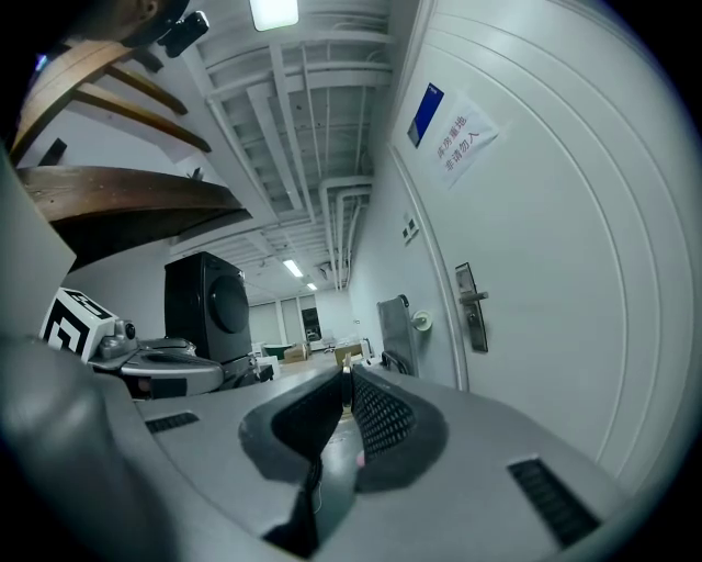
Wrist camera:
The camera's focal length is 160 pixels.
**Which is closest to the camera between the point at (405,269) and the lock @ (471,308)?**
the lock @ (471,308)

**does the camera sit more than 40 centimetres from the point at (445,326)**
yep

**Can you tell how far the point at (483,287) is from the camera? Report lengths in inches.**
around 18.8 inches

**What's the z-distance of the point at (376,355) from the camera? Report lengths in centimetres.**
around 292.5 centimetres

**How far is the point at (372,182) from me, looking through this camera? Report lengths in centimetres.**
around 146.8 centimetres

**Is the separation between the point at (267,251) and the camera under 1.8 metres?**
nope

